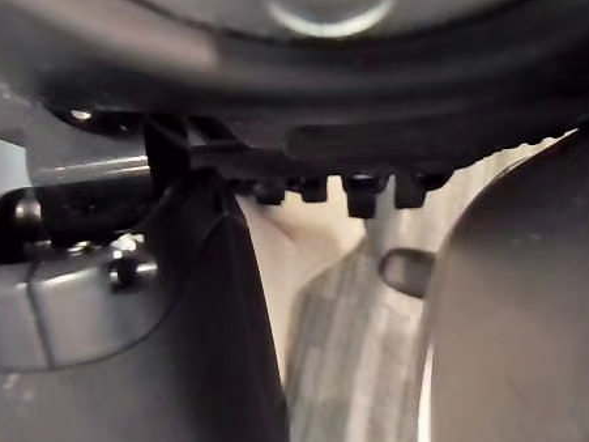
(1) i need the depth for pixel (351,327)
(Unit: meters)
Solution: about 0.592 m
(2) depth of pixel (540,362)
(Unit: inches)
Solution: about 2.9 in
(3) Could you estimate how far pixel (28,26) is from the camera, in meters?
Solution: about 0.046 m
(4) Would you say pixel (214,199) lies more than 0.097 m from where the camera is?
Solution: no
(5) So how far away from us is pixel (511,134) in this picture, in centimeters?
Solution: about 6.6 cm
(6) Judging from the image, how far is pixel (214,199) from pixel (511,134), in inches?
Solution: about 2.0 in
